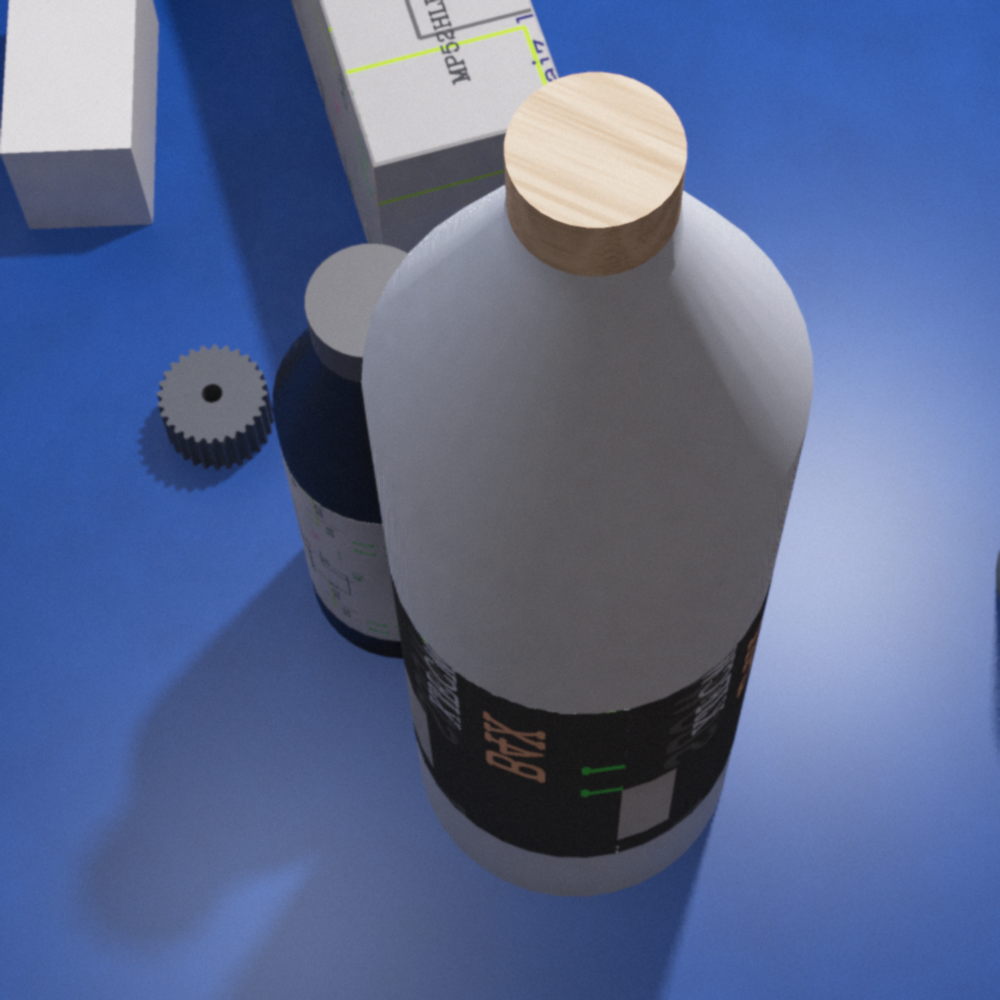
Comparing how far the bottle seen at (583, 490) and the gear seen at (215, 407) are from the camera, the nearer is the bottle.
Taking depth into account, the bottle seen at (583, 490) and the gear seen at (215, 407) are 29 centimeters apart.
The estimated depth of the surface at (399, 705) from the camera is 68 centimeters.
